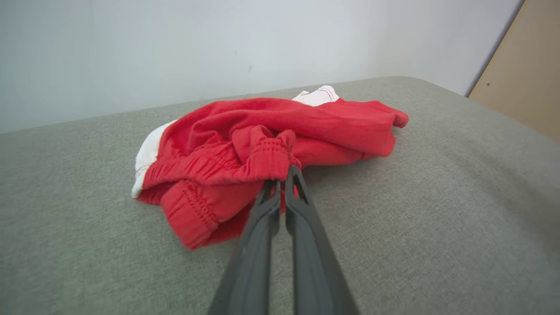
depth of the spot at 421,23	666 mm
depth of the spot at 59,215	147 mm
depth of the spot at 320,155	144 mm
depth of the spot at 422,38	703 mm
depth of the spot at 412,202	194 mm
